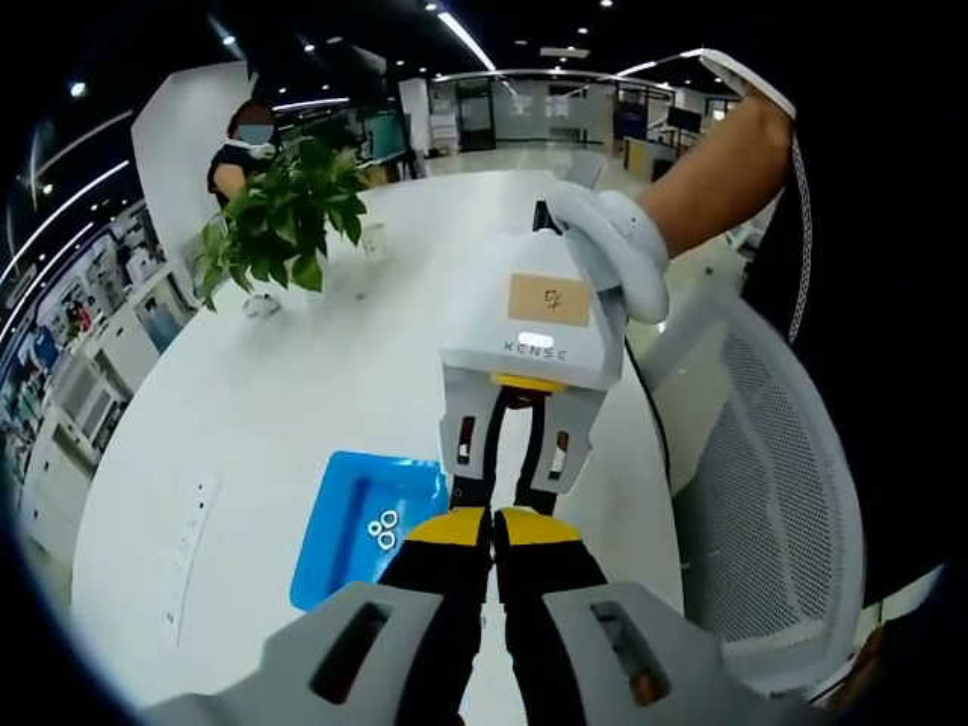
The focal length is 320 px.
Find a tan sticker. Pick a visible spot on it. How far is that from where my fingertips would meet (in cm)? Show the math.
Where the fingertips would meet: pixel (498, 512), depth ~ 11.6 cm
Tan sticker: pixel (539, 298), depth ~ 9.8 cm
Ahead = object depth - fingertip depth = 9.8 - 11.6 = -1.8 cm
Right of the fingertips ~ 1.2 cm
Down from the fingertips ~ -7.9 cm
Total distance = sqrt(ahead**2 + right**2 + down**2) = sqrt((-1.8)**2 + 1.2**2 + (-7.9)**2) = 8.2 cm
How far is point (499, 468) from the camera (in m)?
0.325
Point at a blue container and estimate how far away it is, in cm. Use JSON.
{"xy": [374, 498], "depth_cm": 30.2}
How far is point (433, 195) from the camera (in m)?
1.135
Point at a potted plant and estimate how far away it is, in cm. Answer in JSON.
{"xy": [266, 235], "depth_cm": 40.4}
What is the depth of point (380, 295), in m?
0.594
